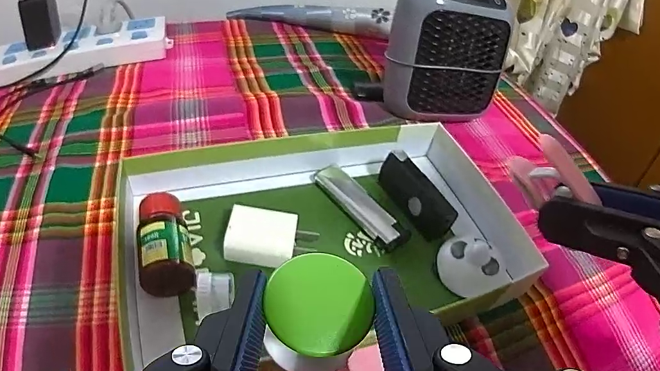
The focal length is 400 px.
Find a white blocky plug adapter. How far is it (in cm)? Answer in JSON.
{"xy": [261, 235], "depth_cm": 22.1}
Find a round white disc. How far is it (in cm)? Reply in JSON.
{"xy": [472, 262], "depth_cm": 22.4}
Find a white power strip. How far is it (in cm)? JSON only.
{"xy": [74, 52], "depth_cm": 35.8}
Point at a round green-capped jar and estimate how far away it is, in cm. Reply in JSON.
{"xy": [319, 304], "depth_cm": 11.0}
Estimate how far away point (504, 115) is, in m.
0.408
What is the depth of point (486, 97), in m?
0.347
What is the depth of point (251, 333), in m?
0.092
